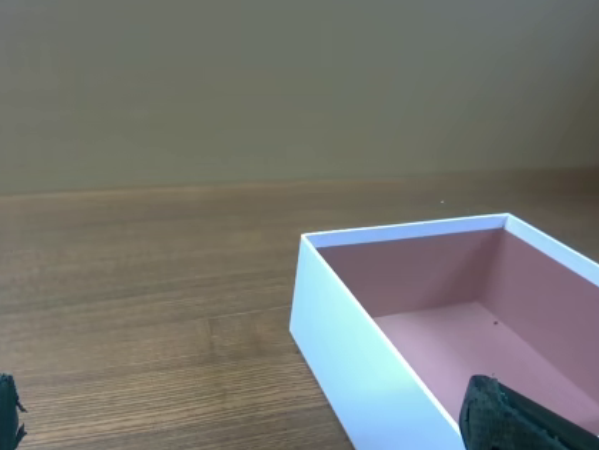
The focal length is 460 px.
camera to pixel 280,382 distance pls approx. 33.1 cm
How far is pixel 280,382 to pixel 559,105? approx. 67.7 cm
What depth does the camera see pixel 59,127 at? approx. 53.1 cm
